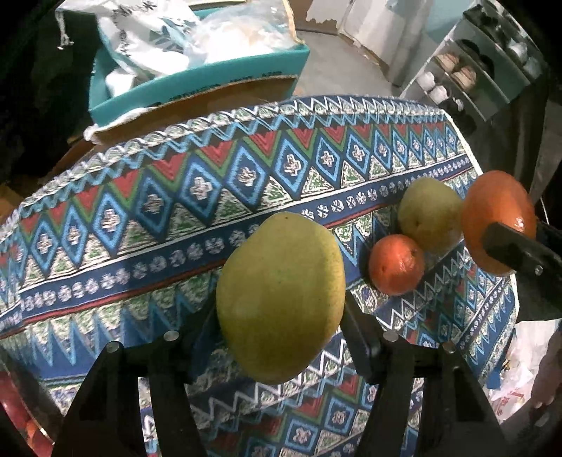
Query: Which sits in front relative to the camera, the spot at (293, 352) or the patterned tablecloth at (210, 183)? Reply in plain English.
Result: Looks like the spot at (293, 352).
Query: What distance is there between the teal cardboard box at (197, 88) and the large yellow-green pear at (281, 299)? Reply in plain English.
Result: Close to 30.0 centimeters.
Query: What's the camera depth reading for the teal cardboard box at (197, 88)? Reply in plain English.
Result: 23.1 centimeters or so.
